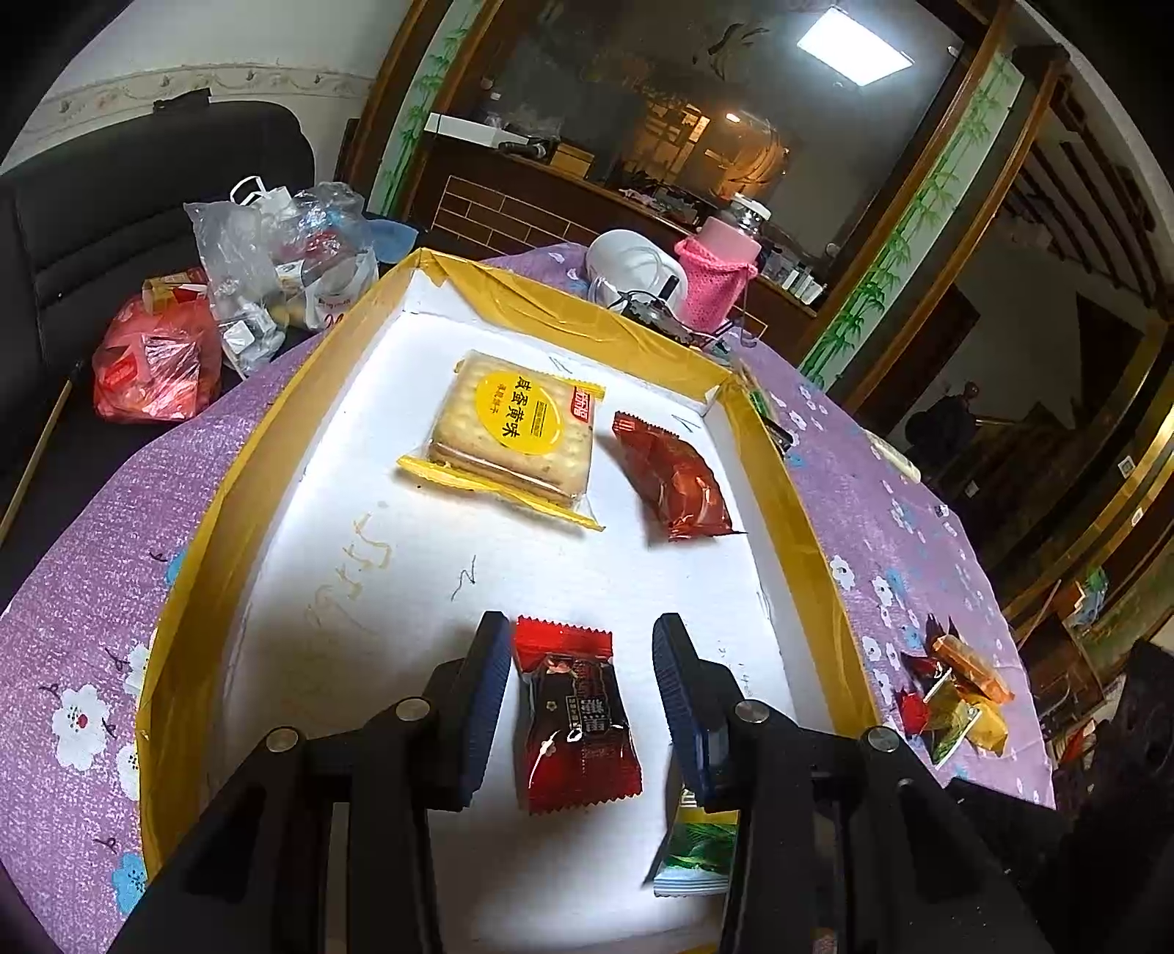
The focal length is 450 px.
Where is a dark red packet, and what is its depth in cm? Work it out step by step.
Position in the image: (672, 478)
Endpoints: (640, 495), (701, 456)
Size in pixels = √((701 − 640)² + (495 − 456)²) = 72 px
Physical size ≈ 3.6 cm
Distance from the camera = focal length × physical size ÷ size in pixels = 450 × 3.6 ÷ 72 = 22.5 cm
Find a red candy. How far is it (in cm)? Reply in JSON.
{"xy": [573, 727], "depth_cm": 12.0}
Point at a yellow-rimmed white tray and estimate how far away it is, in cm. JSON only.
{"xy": [221, 514], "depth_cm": 8.7}
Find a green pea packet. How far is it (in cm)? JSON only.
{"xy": [698, 852], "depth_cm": 10.7}
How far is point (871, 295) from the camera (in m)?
1.069
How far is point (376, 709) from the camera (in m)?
0.111
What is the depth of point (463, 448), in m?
0.171
